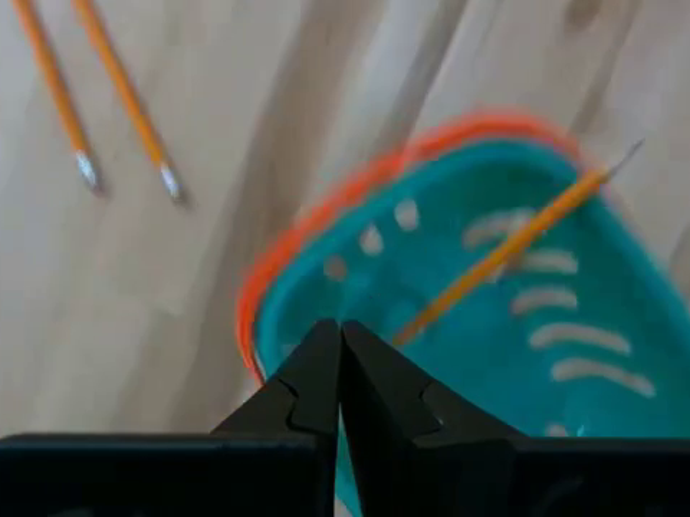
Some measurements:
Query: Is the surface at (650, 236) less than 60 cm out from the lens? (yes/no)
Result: yes
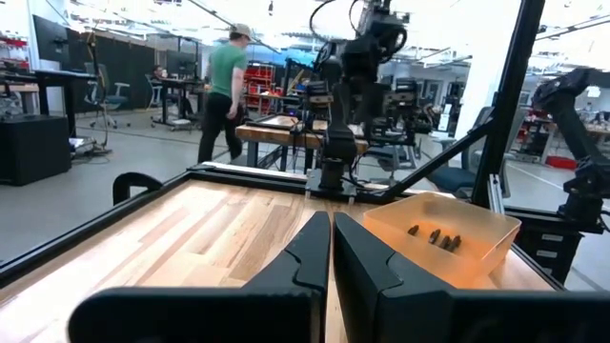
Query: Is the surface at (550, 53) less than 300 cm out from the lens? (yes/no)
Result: no
